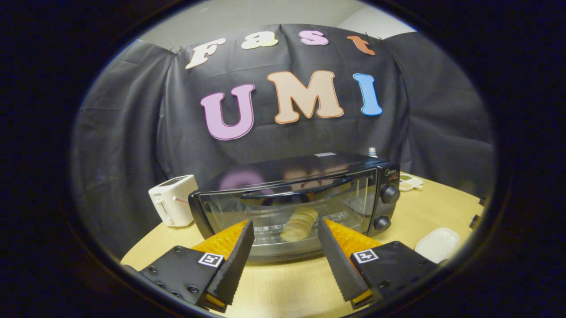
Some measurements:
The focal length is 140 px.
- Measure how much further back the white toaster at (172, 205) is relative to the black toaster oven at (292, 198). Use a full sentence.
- The depth gap between the black toaster oven at (292, 198) and the farther white toaster at (172, 205) is 6.6 inches.
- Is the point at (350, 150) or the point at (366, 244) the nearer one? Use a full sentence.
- Looking at the point at (350, 150) and the point at (366, 244), the camera sits closer to the point at (366, 244).
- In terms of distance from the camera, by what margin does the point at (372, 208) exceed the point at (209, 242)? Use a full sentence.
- In this image, the point at (372, 208) is behind the point at (209, 242) by roughly 4.6 inches.
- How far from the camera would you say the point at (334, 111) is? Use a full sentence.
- The camera sees the point at (334, 111) at a depth of 25.6 inches.
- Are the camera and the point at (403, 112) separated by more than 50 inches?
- Nope
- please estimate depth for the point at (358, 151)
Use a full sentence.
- Seen from the camera, the point at (358, 151) lies at a depth of 28.1 inches.
